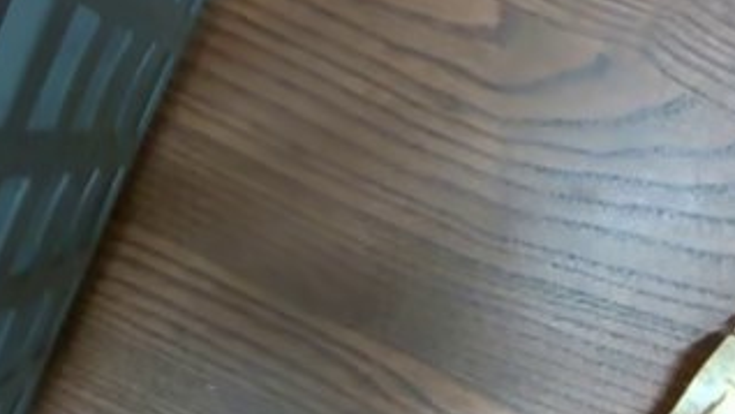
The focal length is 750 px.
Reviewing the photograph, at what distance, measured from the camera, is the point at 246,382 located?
0.27 metres

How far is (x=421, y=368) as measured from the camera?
268mm

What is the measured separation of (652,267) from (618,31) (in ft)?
0.27

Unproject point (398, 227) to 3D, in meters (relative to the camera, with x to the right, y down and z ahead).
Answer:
(0.011, 0.008, 0.266)

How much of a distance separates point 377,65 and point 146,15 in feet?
0.33

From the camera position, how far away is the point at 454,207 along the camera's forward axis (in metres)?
0.27

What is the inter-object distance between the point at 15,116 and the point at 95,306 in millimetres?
152

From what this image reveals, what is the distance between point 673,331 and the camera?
0.855 ft

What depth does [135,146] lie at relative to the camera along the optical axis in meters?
0.23

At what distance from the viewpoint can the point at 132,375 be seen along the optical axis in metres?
0.28

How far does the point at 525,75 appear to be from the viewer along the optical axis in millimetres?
262

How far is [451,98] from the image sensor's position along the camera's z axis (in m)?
0.26

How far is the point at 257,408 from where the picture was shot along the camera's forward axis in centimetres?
27.3

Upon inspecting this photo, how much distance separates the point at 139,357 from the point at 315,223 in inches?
3.28

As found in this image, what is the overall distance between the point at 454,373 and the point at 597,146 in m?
0.09

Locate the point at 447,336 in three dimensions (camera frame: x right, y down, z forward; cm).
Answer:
(2.9, 4.7, 26.7)

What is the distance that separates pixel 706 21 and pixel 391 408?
0.558ft

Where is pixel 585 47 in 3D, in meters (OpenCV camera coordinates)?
(0.074, -0.053, 0.260)
